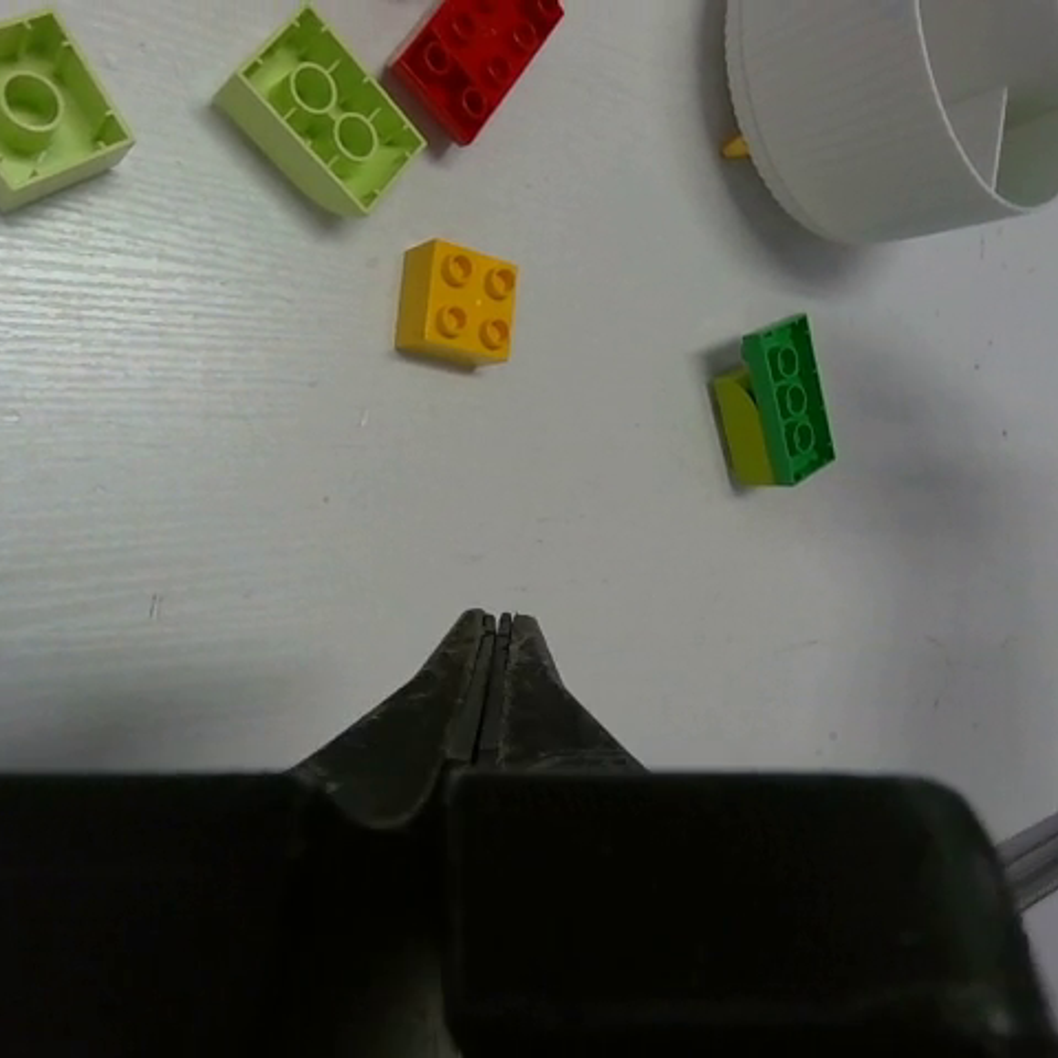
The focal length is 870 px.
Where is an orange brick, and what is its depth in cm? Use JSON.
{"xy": [459, 303], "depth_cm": 26.4}
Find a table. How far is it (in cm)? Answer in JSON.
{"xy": [106, 508], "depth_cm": 22.7}
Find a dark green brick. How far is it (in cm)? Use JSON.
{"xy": [785, 402], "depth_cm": 34.7}
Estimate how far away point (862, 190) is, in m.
0.34
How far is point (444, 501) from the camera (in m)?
0.29
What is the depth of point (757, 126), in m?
0.34
